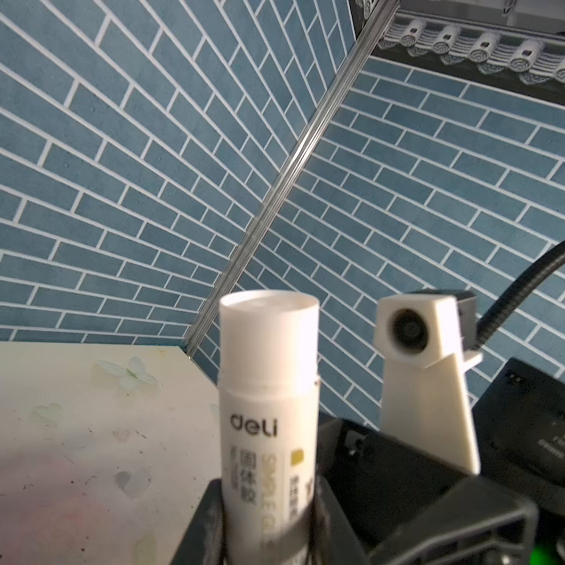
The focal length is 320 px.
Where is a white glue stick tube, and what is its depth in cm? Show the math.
Location: (269, 530)
Endpoints: (220, 427), (317, 427)
Size in pixels = 317 - 220 = 97 px
Actual size ~ 2.1 cm
Distance = focal length * actual size / size in pixels = 320 * 2.1 / 97 = 6.9 cm
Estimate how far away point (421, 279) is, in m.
0.650
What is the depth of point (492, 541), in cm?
11.0
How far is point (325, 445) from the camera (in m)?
0.177
